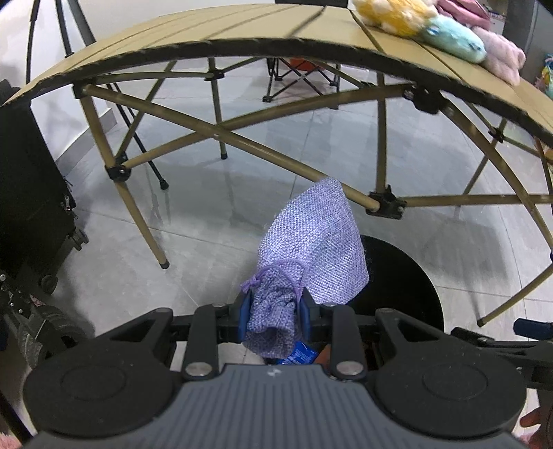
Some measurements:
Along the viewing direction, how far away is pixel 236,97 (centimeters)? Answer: about 111.4 centimeters
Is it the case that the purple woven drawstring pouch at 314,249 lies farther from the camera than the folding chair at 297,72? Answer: no
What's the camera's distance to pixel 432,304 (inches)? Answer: about 10.1 inches
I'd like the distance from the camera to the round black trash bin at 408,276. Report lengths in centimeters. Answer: about 29.4 centimeters
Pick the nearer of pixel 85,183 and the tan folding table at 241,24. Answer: the tan folding table at 241,24
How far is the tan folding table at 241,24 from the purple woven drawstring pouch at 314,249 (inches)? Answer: about 8.1 inches
